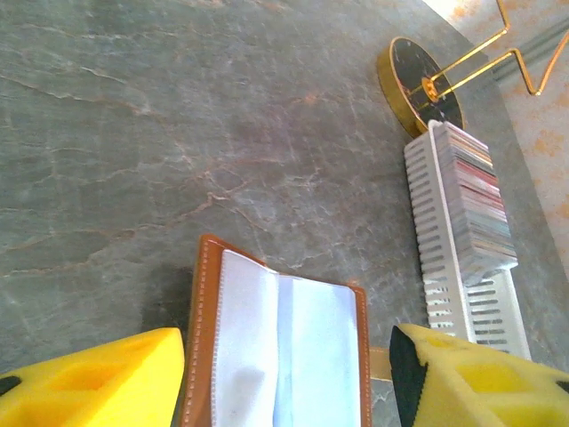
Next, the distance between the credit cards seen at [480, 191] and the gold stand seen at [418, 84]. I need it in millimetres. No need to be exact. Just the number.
164

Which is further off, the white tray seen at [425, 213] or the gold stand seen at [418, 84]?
gold stand

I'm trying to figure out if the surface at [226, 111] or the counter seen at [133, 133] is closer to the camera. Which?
counter seen at [133, 133]

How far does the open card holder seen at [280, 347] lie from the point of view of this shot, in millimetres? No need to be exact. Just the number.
206

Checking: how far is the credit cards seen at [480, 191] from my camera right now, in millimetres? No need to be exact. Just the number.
341

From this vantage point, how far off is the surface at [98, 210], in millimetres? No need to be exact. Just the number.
180

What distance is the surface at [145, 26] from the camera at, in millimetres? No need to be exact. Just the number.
237

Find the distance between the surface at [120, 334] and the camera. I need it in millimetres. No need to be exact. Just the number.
168

